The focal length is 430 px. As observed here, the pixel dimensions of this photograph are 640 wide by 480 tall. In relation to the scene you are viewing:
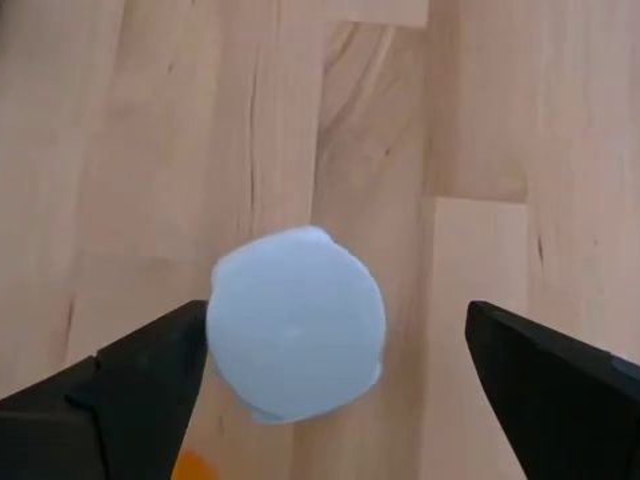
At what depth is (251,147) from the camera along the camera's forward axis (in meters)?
0.18

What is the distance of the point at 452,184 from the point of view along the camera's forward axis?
0.607ft

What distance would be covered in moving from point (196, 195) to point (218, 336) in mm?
100

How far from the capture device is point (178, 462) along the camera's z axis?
0.518ft

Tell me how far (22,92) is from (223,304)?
15.7 cm

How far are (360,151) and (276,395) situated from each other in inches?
4.75

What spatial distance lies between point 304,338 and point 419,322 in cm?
9.6

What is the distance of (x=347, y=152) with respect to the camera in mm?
184

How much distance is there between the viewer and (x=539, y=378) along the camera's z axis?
0.08 metres

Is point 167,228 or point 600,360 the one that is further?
point 167,228

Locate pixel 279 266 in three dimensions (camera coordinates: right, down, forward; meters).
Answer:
(-0.009, 0.005, 0.091)

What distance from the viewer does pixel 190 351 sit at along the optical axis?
0.296 feet

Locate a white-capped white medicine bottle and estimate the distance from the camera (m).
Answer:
[295, 322], 0.090 m

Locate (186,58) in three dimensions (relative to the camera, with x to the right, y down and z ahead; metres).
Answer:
(-0.058, -0.079, 0.185)

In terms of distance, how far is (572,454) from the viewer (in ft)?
0.24

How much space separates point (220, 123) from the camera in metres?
0.18

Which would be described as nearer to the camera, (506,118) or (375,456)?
(375,456)
